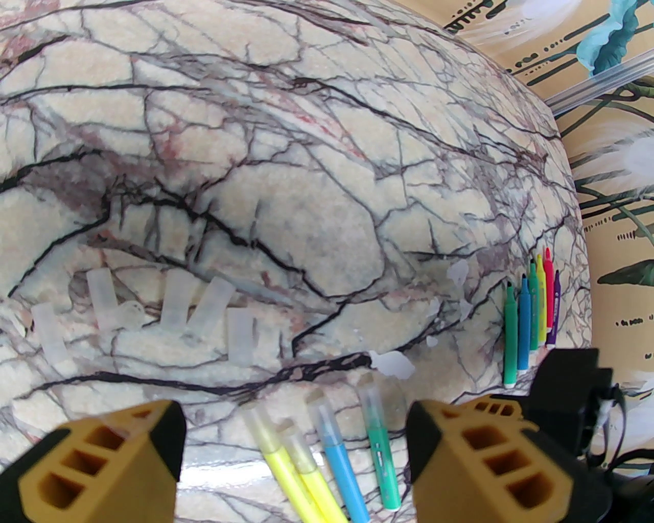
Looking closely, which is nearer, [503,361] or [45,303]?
[45,303]

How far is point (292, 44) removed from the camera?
0.876 feet

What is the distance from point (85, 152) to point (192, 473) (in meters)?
0.220

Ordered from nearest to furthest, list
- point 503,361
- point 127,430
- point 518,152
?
1. point 127,430
2. point 503,361
3. point 518,152

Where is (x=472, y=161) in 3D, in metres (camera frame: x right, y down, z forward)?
(0.203, -0.104, 0.345)

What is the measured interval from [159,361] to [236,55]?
0.768ft

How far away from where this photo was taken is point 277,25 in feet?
0.869

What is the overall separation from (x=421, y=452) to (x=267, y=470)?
0.529ft

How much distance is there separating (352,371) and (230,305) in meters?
0.101

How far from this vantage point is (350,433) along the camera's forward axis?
0.226m

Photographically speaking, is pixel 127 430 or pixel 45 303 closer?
pixel 127 430

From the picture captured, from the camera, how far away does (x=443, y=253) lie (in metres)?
0.294

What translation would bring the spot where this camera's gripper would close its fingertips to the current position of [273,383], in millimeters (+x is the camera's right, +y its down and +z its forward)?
(-10, 40, 119)

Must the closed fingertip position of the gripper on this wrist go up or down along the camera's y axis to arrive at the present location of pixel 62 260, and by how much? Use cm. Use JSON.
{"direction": "up", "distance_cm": 4.0}

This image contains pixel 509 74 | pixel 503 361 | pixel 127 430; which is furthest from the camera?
pixel 509 74

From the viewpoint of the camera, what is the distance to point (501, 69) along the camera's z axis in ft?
1.536

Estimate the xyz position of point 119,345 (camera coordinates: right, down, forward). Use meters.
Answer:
(-0.105, 0.055, 0.176)

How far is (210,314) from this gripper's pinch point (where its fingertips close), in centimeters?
12.0

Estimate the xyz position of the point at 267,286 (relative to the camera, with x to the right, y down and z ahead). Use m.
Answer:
(-0.019, 0.023, 0.220)

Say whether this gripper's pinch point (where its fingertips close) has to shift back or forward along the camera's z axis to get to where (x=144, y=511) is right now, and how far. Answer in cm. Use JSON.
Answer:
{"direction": "back", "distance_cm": 3.7}

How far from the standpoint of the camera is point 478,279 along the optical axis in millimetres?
312

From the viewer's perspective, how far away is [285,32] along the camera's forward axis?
26.7 centimetres

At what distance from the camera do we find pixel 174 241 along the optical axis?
0.200 m

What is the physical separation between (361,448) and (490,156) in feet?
1.188

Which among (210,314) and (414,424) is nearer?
(414,424)

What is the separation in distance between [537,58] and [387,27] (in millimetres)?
411

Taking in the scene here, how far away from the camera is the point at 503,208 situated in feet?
1.172
